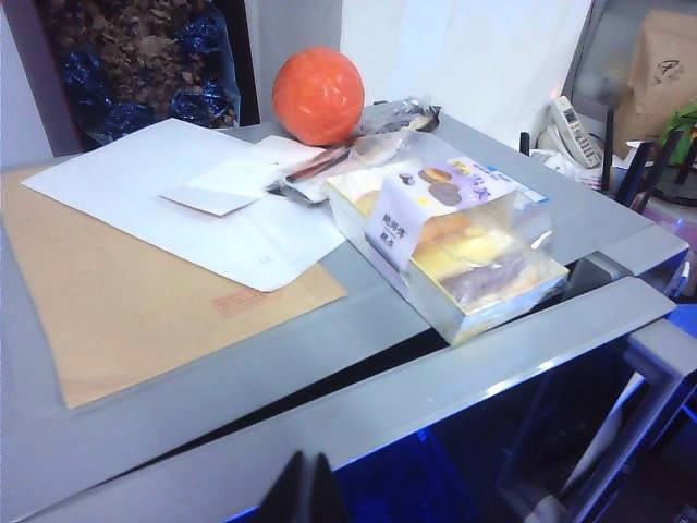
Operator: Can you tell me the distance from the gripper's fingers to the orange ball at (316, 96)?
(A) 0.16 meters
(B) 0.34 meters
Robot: B
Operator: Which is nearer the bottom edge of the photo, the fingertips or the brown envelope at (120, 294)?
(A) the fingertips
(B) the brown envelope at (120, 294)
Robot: A
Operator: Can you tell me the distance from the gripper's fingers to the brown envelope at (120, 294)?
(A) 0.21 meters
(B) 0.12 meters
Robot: A
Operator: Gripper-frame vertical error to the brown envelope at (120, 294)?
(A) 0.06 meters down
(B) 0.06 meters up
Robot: A
